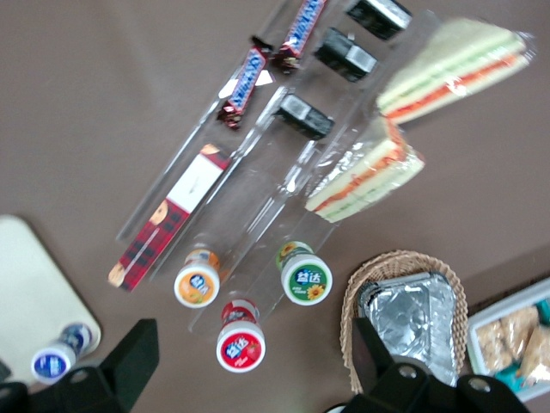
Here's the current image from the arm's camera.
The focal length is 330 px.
How far away does pixel [504, 280] sit from the point where this was shot?
a) 66.1 centimetres
b) 96.9 centimetres
c) 45.1 centimetres
a
Depth of pixel [273, 89] from the viewer?
a) 112.9 centimetres
b) 234.9 centimetres
c) 54.3 centimetres
c
Looking at this photo, is pixel [356, 239] or pixel [325, 161] farther from where the picture was taken?
a) pixel [325, 161]
b) pixel [356, 239]
b
What depth would a depth sensor at the camera report for pixel [333, 253]?
a) 60.9 centimetres
b) 36.7 centimetres
a
Straight-line distance, pixel [74, 333] to pixel [356, 239]?
a) 184.5 centimetres
b) 26.7 centimetres
c) 50.9 centimetres
d) 96.9 centimetres
c
Has pixel [198, 366] got more than 30 centimetres of space between it and the camera?
a) Yes
b) No
a
Estimate the true distance between pixel [198, 366] and pixel [504, 280].
a) 62.5 centimetres
b) 111.5 centimetres
c) 199.2 centimetres
a
